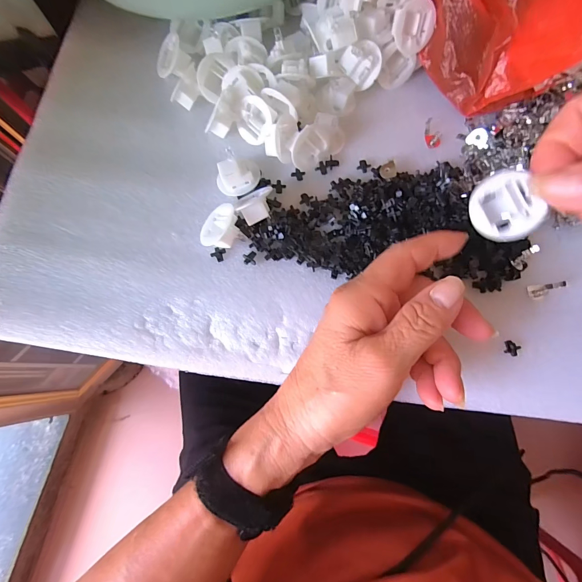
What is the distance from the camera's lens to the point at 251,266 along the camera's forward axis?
9.17 inches

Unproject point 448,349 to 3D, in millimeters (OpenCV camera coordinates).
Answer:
(91, 34, 186)

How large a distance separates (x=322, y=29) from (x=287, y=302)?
0.206 metres

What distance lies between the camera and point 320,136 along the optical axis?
9.41 inches

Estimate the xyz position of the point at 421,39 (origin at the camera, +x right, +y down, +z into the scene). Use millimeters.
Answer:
(100, -192, 248)

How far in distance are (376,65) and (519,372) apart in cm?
24.4

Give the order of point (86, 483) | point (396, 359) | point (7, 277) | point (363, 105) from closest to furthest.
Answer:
point (396, 359), point (7, 277), point (363, 105), point (86, 483)

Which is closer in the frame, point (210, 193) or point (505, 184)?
point (505, 184)

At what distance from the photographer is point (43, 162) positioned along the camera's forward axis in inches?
9.51

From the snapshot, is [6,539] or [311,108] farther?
[6,539]

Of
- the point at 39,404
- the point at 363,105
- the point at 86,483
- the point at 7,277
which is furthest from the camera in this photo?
the point at 86,483

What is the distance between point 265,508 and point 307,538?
112 millimetres

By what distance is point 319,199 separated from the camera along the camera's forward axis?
24.3 centimetres

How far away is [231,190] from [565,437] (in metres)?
1.289

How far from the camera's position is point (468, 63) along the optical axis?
0.236 meters

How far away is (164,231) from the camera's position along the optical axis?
0.240 metres

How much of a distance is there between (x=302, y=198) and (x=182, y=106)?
12.3 centimetres

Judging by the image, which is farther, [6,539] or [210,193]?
[6,539]

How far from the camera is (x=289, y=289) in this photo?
23.0cm

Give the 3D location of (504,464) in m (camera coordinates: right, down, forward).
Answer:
(0.246, 0.199, 0.374)

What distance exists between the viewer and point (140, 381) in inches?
37.08

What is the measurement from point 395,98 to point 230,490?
30.7 cm

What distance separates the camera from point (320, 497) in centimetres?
28.9
